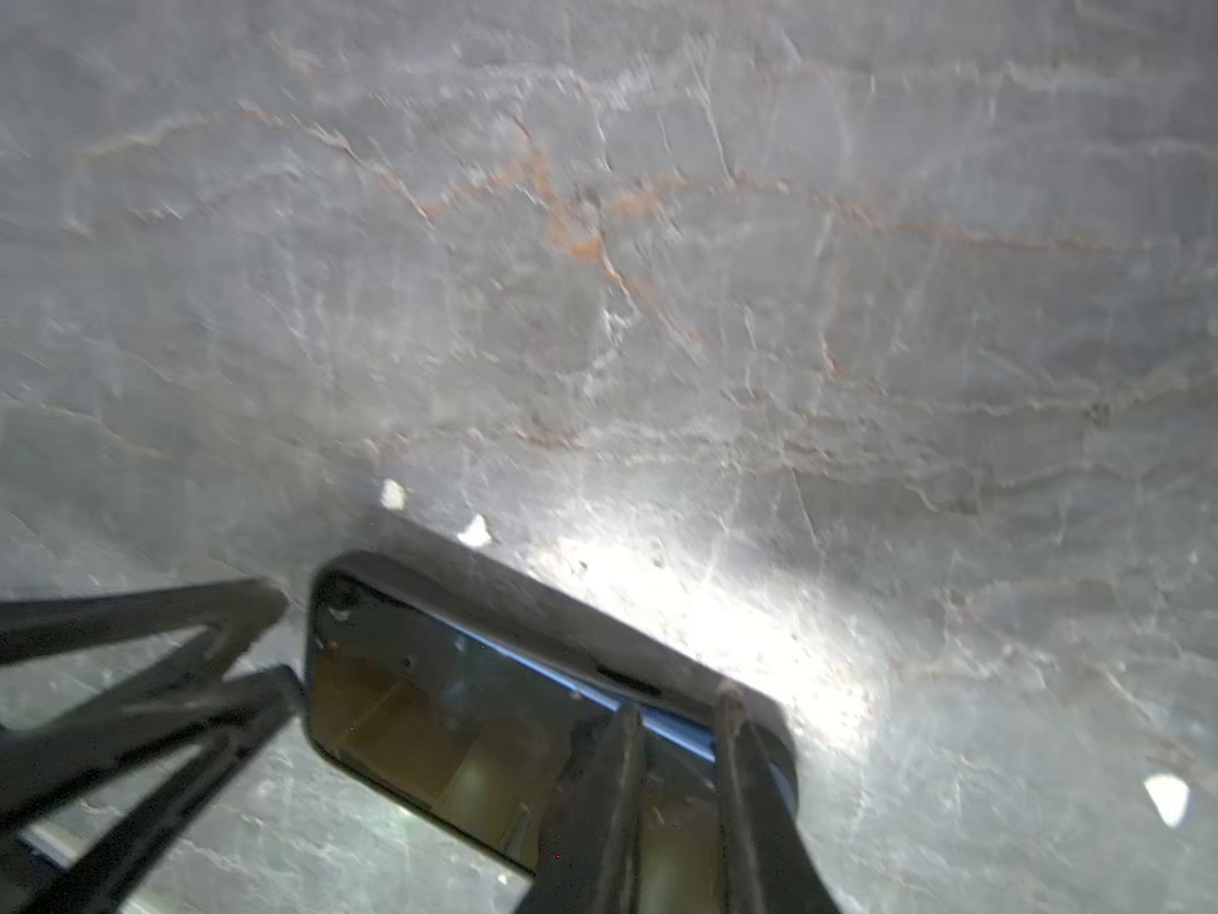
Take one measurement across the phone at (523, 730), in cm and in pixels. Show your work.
Real size ≈ 8.1 cm
Edges: (481, 848), (570, 600)
Size in pixels = sqrt((570 - 481)^2 + (848 - 600)^2) = 263 px
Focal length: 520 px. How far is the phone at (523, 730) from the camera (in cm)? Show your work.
Depth = focal length * real size / size in pixels = 520 * 8.1 / 263 = 16.0 cm
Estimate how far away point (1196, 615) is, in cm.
11.9
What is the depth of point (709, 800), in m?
0.071
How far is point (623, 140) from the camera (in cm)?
13.2
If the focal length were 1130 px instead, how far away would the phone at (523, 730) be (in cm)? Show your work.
Depth = focal length * real size / size in pixels = 1130 * 8.1 / 263 = 34.8 cm
